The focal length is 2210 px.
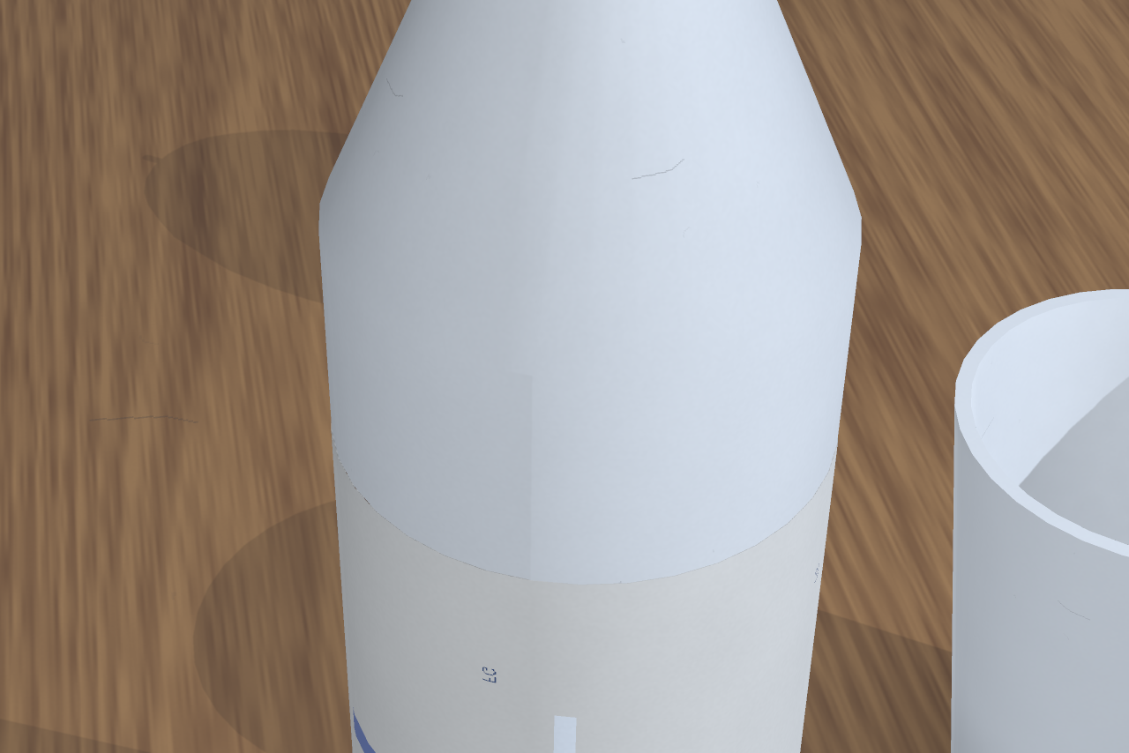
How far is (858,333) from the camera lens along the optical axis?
0.594 metres

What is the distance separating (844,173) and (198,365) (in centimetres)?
30.5

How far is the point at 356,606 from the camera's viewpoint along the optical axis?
0.335 metres

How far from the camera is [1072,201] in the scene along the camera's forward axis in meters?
0.646

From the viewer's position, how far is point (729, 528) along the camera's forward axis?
30.4cm

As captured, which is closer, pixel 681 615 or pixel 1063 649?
pixel 681 615

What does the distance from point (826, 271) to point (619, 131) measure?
0.127ft

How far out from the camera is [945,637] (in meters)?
0.506

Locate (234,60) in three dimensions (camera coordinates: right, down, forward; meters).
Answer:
(-0.105, -0.100, 0.701)

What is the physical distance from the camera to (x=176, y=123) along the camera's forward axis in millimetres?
672

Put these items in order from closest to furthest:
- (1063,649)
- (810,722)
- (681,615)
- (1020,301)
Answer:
1. (681,615)
2. (1063,649)
3. (810,722)
4. (1020,301)

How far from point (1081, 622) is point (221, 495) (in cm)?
23.0

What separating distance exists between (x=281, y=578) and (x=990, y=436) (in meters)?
0.175

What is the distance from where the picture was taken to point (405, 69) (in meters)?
0.286

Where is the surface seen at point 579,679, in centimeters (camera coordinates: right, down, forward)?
(0.2, 4.3, 31.4)

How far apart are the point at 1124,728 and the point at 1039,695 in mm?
16

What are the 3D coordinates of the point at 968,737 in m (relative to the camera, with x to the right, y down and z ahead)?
(0.081, 0.073, 0.444)

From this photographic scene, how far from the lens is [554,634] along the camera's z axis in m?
0.309

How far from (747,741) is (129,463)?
254 millimetres

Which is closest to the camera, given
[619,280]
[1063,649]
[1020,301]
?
[619,280]

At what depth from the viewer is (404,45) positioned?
0.943 feet

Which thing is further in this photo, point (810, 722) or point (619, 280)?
point (810, 722)
